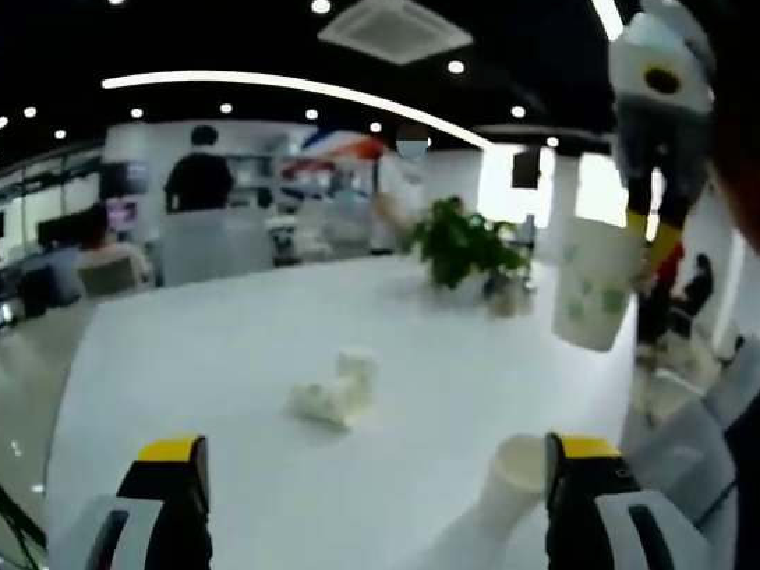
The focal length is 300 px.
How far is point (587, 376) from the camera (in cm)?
51.6
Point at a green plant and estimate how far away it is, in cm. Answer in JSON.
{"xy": [458, 241], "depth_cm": 75.7}
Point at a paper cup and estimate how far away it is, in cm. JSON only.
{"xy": [600, 254], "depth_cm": 14.1}
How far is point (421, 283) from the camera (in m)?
1.09
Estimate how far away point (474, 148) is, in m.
5.11
